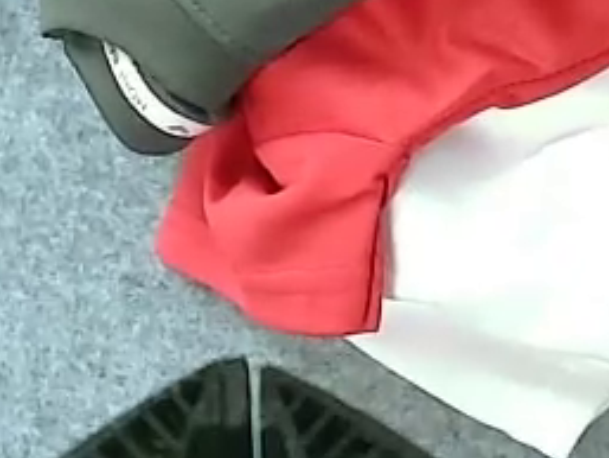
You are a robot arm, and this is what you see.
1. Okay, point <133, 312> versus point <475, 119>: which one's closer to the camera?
point <475, 119>
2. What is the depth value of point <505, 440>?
29.4 cm
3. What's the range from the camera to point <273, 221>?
25.8 cm
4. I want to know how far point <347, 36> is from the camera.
24.4 cm
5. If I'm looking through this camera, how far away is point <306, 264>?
25.6 cm
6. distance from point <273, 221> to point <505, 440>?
9.4 cm
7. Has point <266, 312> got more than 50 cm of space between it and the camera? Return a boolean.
false
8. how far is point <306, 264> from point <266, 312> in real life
2.8 cm
